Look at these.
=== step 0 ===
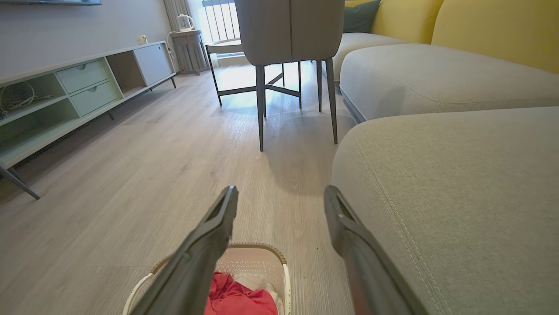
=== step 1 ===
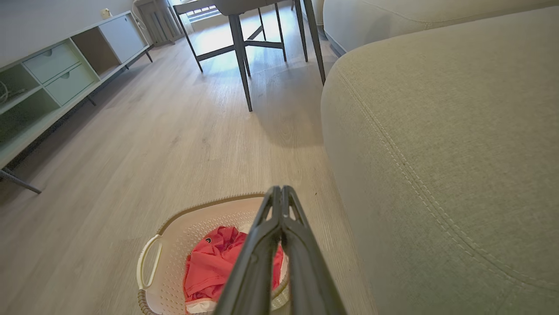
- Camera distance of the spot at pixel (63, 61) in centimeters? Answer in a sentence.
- The distance between the lens and the spot at pixel (63, 61) is 142.7 cm.
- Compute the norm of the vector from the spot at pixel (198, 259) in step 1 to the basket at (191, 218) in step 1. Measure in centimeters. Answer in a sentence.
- The distance separating the spot at pixel (198, 259) in step 1 and the basket at (191, 218) in step 1 is roughly 9.6 cm.
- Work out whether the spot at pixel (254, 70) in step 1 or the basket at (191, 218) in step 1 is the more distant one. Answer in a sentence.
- Comparing the basket at (191, 218) in step 1 and the spot at pixel (254, 70) in step 1, the more distant object is the spot at pixel (254, 70) in step 1.
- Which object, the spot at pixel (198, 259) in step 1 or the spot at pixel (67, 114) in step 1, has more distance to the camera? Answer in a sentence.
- Checking the spot at pixel (198, 259) in step 1 against the spot at pixel (67, 114) in step 1, the farther from the camera turns out to be the spot at pixel (67, 114) in step 1.
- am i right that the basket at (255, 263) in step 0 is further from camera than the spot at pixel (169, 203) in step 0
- No.
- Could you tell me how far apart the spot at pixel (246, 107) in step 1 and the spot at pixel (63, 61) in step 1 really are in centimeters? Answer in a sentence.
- A string stretched from the spot at pixel (246, 107) in step 1 to the spot at pixel (63, 61) in step 1 would measure 140.1 cm.
